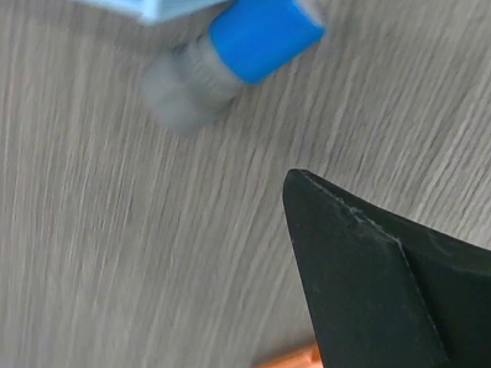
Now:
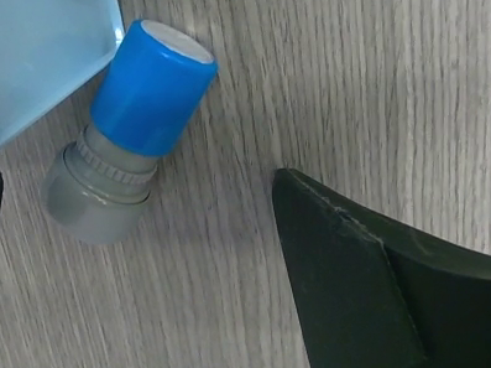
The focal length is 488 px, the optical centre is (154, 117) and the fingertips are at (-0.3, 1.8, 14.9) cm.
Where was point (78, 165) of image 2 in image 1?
[183, 64]
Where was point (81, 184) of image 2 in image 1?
[179, 79]
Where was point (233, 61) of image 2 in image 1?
[337, 35]
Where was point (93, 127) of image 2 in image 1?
[208, 39]
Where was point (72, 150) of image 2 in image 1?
[182, 51]
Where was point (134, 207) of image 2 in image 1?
[209, 111]
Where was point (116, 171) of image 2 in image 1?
[211, 79]
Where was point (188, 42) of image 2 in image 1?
[309, 4]
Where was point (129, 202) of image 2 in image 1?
[208, 105]
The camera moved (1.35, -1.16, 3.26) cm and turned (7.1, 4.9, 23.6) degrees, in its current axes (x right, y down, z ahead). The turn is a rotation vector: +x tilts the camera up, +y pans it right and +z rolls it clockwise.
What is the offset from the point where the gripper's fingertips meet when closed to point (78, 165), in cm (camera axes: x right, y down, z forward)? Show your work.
In image 1: (183, 64)
Lens distortion: small
With the camera's turn undone = (183, 64) rotated by (-7.1, -4.9, -23.6) degrees = (131, 124)
Parallax in x = 131 − 78 = 53 px
Pixels from centre = 131 − 154 = -23 px
Depth = (focal length × move right − pixels from centre × move ahead) ÷ parallax = (488 × 1.35 − (-23) × 3.26) ÷ 53 = (658.8 − (-74.98)) ÷ 53 = 733.78 ÷ 53 = 13.8 cm
Right of the camera = (x − centre x) × depth ÷ focal length = (78 − 154) × 13.8 ÷ 488 = -2.1 cm
Down from the camera = (y − centre y) × depth ÷ focal length = (165 − 117) × 13.8 ÷ 488 = 1.4 cm
From the fingertips = (right, down, depth) − fingertips = (-2.1, 1.4, 13.8) − (-0.3, 1.8, 14.9) = (-1.8, -0.4, -1.1) cm
Between the fingers? maybe
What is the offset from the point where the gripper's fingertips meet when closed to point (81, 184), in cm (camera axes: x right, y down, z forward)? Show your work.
In image 1: (179, 79)
Lens distortion: small
With the camera's turn undone = (179, 79) rotated by (-7.1, -4.9, -23.6) degrees = (133, 140)
Parallax in x = 133 − 81 = 52 px
Pixels from centre = 133 − 154 = -21 px
Depth = (focal length × move right − pixels from centre × move ahead) ÷ parallax = (488 × 1.35 − (-21) × 3.26) ÷ 52 = (658.8 − (-68.46)) ÷ 52 = 727.26 ÷ 52 = 14.0 cm
Right of the camera = (x − centre x) × depth ÷ focal length = (81 − 154) × 14.0 ÷ 488 = -2.1 cm
Down from the camera = (y − centre y) × depth ÷ focal length = (184 − 117) × 14.0 ÷ 488 = 1.9 cm
From the fingertips = (right, down, depth) − fingertips = (-2.1, 1.9, 14.0) − (-0.3, 1.8, 14.9) = (-1.8, 0.1, -0.9) cm
Between the fingers? yes
